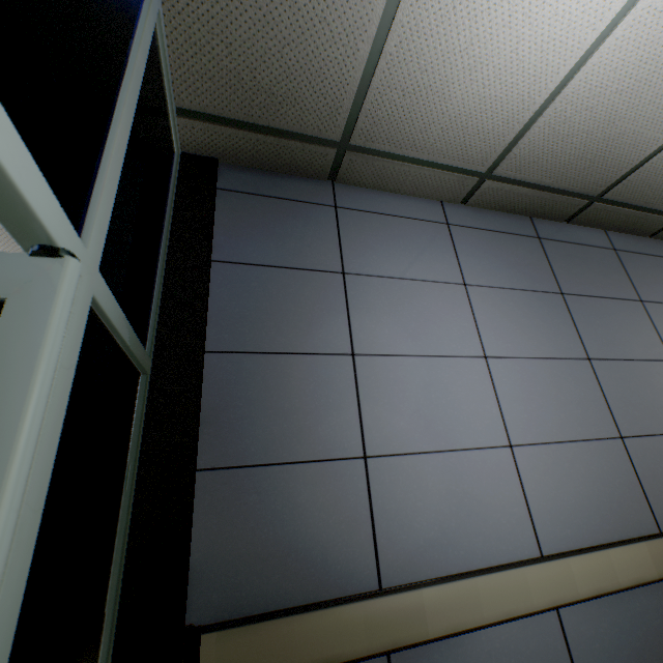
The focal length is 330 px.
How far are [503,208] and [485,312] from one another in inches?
38.9

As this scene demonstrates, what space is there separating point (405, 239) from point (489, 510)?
155 centimetres

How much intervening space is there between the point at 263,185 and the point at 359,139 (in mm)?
614

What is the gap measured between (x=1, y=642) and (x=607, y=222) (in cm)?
384

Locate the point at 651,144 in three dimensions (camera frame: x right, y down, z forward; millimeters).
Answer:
(2005, -1173, 2080)

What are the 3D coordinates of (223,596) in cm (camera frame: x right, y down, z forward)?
(-38, 92, 115)

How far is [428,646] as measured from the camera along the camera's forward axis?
1.26 m

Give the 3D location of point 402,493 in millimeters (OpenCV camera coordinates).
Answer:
(314, 717, 1466)

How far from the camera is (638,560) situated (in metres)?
1.59

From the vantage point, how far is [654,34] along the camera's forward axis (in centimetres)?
153

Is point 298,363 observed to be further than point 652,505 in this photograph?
No

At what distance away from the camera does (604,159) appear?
2.15m

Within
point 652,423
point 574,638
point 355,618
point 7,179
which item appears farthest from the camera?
point 652,423

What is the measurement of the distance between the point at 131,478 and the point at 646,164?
11.2 ft

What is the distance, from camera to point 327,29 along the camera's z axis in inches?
55.4

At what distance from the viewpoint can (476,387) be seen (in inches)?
71.1

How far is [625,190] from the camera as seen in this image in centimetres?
243

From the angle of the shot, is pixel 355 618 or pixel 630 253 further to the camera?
pixel 630 253

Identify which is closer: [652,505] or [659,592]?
[659,592]

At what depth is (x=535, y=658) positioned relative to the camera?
53.1 inches

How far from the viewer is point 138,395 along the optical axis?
4.18 ft

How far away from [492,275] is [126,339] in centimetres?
212

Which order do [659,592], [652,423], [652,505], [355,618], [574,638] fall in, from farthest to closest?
1. [652,423]
2. [652,505]
3. [659,592]
4. [574,638]
5. [355,618]
